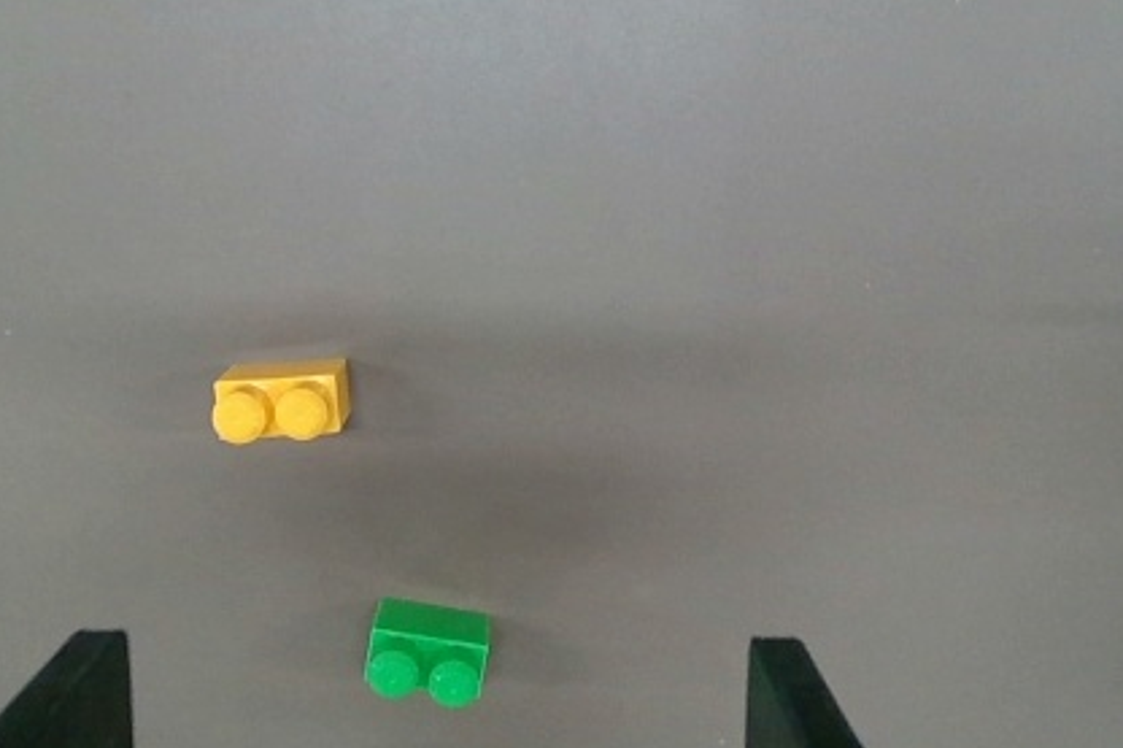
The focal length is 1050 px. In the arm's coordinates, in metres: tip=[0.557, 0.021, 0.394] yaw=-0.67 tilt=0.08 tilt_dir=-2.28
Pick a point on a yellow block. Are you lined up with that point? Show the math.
Yellow block: at (300, 401)
Where the gripper would land: (493, 256)
Offset right in the picture ≈ -0.097 m
Offset up in the picture ≈ -0.063 m
Picture right, in the arm's axes = (cos(yaw), sin(yaw)) = (cos(-0.67), sin(-0.67)) = (0.784, -0.621)
Picture up, in the arm's axes = (-sin(yaw), cos(yaw)) = (0.621, 0.784)
Move = offset right × picture right + offset up × picture up = -0.097 × (0.784, -0.621) + (-0.063) × (0.621, 0.784) = (-0.115, 0.011) m
New position = tip + move = (0.557, 0.021) + (-0.115, 0.011) = (0.442, 0.032) m
Distance to move = √((-0.115)² + 0.011²) = 0.116 m
Lined up (within 0.02 m)? 0.116 ≥ 0.02, so no
